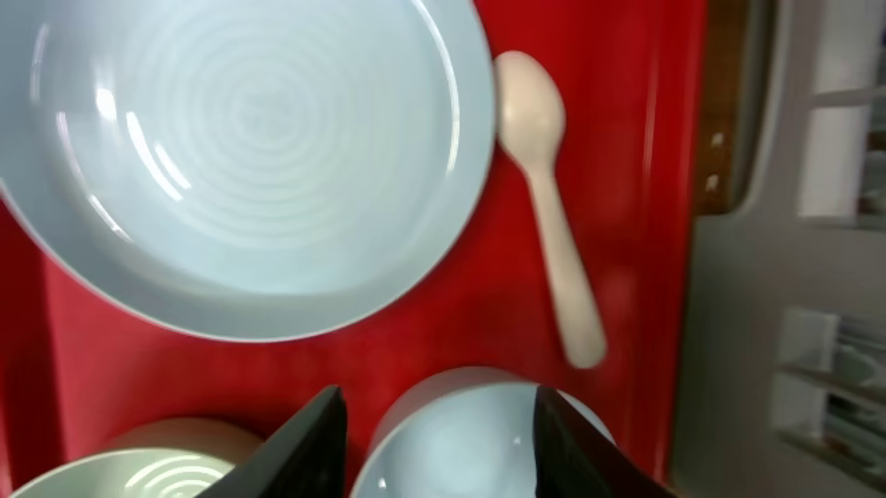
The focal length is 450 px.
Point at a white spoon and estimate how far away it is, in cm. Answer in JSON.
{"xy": [530, 103], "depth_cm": 19.9}
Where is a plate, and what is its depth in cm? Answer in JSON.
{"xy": [244, 158], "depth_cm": 18.6}
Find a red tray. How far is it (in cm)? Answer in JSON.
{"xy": [103, 374], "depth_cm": 18.9}
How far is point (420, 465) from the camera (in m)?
0.22
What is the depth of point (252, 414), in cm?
20.4
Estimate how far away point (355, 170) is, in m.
0.20
